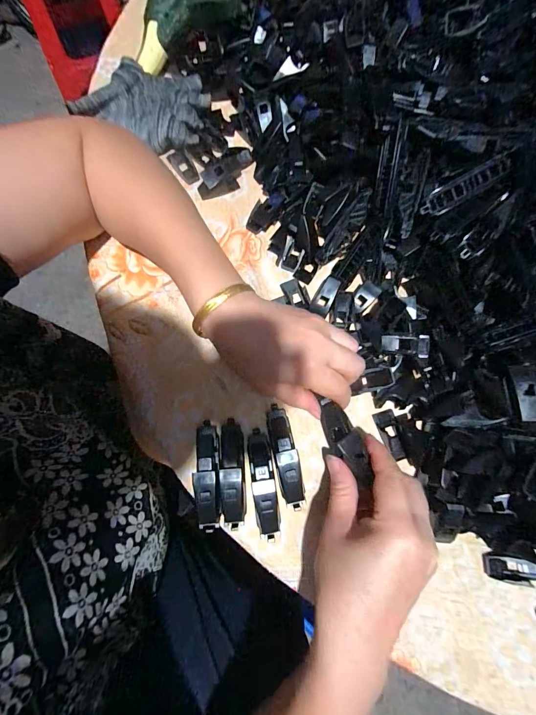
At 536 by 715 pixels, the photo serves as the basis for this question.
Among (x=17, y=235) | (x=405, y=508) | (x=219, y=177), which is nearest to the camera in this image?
(x=405, y=508)

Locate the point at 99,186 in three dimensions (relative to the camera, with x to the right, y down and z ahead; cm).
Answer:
(-13.5, -13.7, 24.4)

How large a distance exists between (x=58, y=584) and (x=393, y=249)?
0.387 m

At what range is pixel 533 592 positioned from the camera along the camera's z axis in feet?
0.785

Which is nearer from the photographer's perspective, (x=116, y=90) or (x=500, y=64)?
(x=500, y=64)

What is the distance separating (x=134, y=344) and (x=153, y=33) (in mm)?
338

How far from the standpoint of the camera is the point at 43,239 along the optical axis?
22.5 centimetres

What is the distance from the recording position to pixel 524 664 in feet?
0.748

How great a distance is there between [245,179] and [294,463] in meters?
0.290

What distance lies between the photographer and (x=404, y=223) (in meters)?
0.278

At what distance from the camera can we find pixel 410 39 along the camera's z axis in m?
0.272

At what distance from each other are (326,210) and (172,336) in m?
0.189

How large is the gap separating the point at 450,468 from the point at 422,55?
347 millimetres

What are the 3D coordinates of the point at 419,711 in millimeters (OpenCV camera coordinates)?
(390, 911, 786)

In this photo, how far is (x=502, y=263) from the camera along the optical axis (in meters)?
0.250

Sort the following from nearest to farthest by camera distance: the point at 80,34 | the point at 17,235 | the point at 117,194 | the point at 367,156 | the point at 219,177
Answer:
the point at 17,235 → the point at 117,194 → the point at 367,156 → the point at 219,177 → the point at 80,34

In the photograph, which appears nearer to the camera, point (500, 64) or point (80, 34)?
point (500, 64)

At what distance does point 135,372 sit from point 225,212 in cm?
18.3

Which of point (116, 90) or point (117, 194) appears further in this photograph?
point (116, 90)

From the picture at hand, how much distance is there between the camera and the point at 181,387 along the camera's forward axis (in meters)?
0.273

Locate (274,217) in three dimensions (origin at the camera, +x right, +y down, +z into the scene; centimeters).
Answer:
(0.7, -14.0, 30.6)

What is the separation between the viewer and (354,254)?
0.936 ft

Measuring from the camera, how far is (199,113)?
31.7 centimetres
